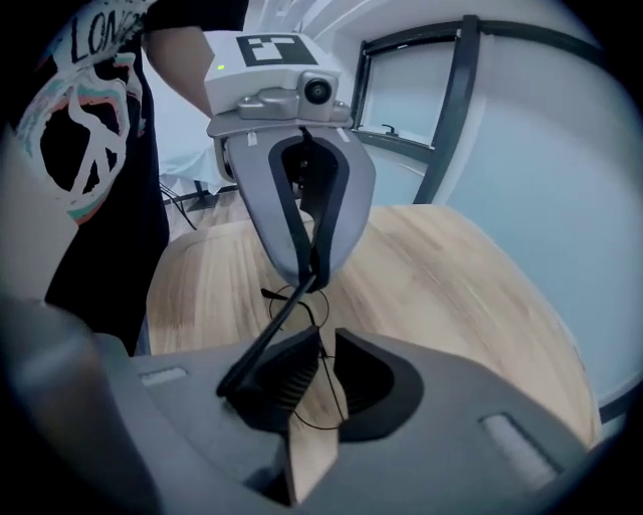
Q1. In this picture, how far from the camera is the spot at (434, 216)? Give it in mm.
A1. 352 mm.

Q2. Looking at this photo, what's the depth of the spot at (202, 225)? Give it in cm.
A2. 134 cm.

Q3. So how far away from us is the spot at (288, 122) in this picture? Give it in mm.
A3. 102 mm.

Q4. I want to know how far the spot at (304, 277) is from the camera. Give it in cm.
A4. 9 cm.

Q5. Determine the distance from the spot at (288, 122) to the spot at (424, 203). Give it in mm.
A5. 945 mm.

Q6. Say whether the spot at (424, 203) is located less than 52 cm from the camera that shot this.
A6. No.

